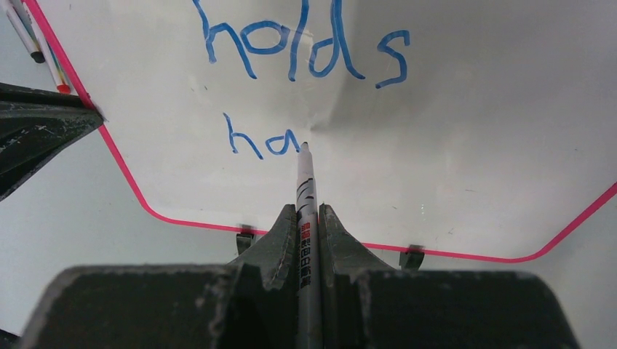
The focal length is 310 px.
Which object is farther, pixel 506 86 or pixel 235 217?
pixel 235 217

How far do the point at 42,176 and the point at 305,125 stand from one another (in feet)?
1.003

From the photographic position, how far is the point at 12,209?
12.75 inches

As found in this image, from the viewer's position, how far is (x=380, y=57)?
15.8cm

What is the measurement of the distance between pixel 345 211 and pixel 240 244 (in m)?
0.102

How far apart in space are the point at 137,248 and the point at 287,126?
0.225 meters

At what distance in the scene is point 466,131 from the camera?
0.184 meters

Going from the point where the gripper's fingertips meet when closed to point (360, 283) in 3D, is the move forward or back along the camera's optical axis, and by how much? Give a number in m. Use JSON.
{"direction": "back", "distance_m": 0.116}

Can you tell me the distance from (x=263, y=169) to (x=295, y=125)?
0.161 feet

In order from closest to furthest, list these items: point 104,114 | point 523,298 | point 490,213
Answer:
point 523,298
point 104,114
point 490,213

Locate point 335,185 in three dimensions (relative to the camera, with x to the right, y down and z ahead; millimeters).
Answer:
(18, 7, 231)

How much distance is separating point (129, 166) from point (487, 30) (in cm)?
25.2

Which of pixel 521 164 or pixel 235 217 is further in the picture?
pixel 235 217

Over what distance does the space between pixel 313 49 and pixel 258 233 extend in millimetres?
179

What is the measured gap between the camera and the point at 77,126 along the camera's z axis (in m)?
0.197

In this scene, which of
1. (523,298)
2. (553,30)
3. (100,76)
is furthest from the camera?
(100,76)

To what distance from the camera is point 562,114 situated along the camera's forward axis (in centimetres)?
16.9

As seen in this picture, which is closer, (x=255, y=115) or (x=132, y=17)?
(x=132, y=17)

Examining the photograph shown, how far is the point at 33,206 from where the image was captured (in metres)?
0.323

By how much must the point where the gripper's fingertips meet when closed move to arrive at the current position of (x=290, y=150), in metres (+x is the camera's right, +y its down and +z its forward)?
(-0.013, -0.034, 0.061)

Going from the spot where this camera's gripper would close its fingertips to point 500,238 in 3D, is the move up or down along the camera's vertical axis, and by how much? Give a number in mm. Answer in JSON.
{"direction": "down", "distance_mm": 34}

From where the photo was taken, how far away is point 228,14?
5.98 inches

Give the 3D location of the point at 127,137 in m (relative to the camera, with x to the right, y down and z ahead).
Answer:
(-0.130, -0.027, 0.220)

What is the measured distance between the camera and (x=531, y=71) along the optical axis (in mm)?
155

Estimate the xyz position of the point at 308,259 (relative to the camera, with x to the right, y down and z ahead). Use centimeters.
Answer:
(-0.1, 2.4, 8.9)

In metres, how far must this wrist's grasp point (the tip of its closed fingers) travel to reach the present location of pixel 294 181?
0.085

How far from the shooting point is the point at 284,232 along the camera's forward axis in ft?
0.337
